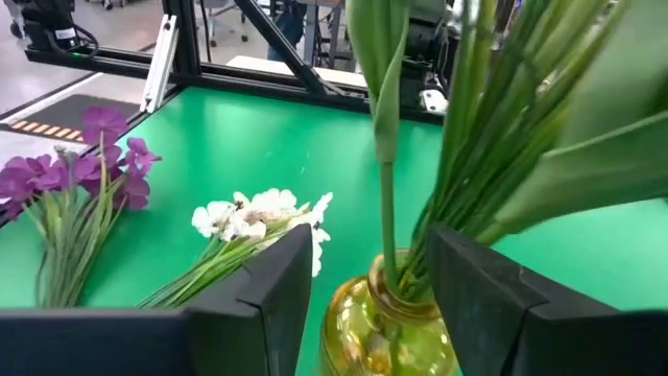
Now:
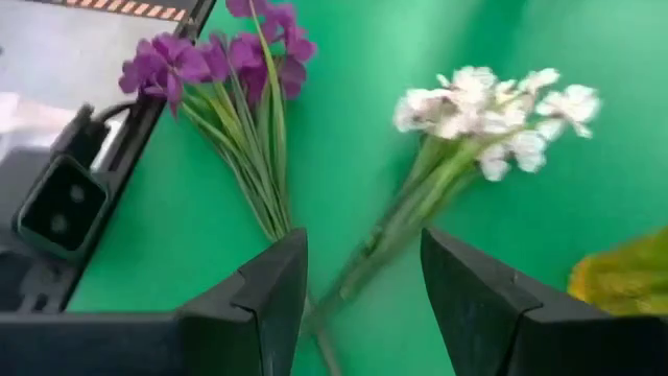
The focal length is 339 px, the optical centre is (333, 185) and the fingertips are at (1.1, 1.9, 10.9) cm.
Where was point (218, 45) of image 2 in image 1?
[65, 162]
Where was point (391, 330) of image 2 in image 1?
out of view
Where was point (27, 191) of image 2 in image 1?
out of view
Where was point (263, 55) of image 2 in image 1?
[101, 171]
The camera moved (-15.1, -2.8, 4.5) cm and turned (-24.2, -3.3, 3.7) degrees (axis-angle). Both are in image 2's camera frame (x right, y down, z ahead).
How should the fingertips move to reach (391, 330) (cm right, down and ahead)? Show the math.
Same point in image 1: out of view, so can't triangulate
Depth ≈ 18.1 cm
Right of the camera = (x − centre x) × depth / focal length = (391 − 333) × 18.1 / 339 = 3.1 cm
Down from the camera = (y − centre y) × depth / focal length = (330 − 185) × 18.1 / 339 = 7.7 cm
Offset = (right, down, depth) − fingertips = (3.1, 7.7, 18.1) − (1.1, 1.9, 10.9) = (2.0, 5.8, 7.2) cm
If I closed now, would that point be between the fingertips? no
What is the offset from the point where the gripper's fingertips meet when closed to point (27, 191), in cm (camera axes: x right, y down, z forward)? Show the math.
Same point in image 1: out of view, so can't triangulate
Depth ≈ 15.0 cm
Right of the camera ≈ -13.7 cm
Down from the camera ≈ 0.3 cm
Offset = (right, down, depth) − fingertips = (-13.7, 0.3, 15.0) − (1.1, 1.9, 10.9) = (-14.8, -1.6, 4.1) cm
If I closed now, would that point be between the fingertips? no
